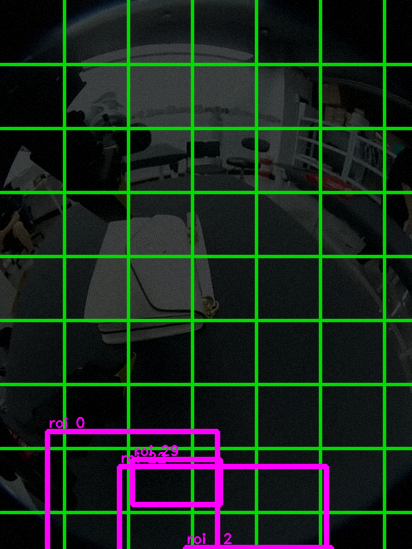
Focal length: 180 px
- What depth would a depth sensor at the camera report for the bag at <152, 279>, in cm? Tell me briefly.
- Approximately 19.4 cm.
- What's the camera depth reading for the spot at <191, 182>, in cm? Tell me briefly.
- Estimated at 57.1 cm.
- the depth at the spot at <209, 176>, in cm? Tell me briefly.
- Roughly 62.5 cm from the viewpoint.
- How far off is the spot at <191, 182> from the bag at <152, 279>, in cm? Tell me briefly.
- About 51.9 cm.
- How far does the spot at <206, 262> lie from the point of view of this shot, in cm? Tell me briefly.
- Estimated at 28.5 cm.
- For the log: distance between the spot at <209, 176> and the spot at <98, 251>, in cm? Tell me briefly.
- roughly 52.7 cm
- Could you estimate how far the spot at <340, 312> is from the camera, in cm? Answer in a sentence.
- It's about 23.2 cm away.
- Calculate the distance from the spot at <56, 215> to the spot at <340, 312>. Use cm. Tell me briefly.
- Somewhere around 311.7 cm.
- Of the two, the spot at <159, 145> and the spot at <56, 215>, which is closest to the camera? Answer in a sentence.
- The spot at <159, 145> is the nearer one.
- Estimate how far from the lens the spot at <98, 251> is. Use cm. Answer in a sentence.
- It's roughly 32.7 cm from the lens.
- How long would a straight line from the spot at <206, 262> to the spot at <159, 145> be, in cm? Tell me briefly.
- About 200.3 cm apart.
